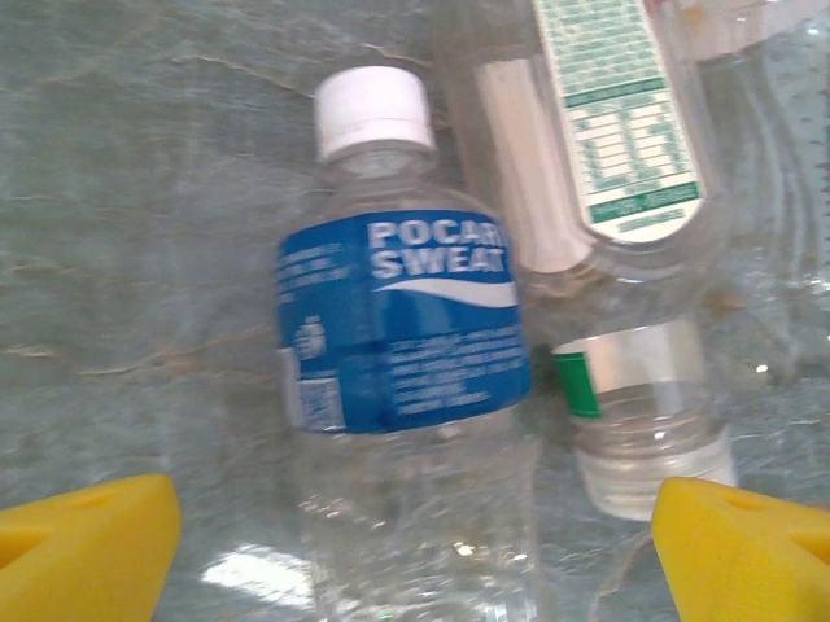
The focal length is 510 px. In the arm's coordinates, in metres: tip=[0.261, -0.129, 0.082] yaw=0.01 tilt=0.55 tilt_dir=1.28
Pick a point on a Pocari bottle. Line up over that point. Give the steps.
Pocari bottle: pixel (403, 389)
Where the gripper would land: (377, 434)
Error right in the image ≈ 0.000 m
Error up in the image ≈ 0.019 m
Image right, in the arm's axes = (cos(yaw), sin(yaw)) = (cos(0.01), sin(0.01)) = (1.000, 0.010)
Image up, in the arm's axes = (-sin(yaw), cos(yaw)) = (-0.010, 1.000)
Move = error right × image right + error up × image up = 0.000 × (1.000, 0.010) + 0.019 × (-0.010, 1.000) = (0.000, 0.019) m
Target = tip + move = (0.261, -0.129) + (0.000, 0.019) = (0.261, -0.110) m
Length of the move = √(0.000² + 0.019²) = 0.019 m
Lined up to begin with (within 0.02 m)? 0.019 < 0.02, so yes
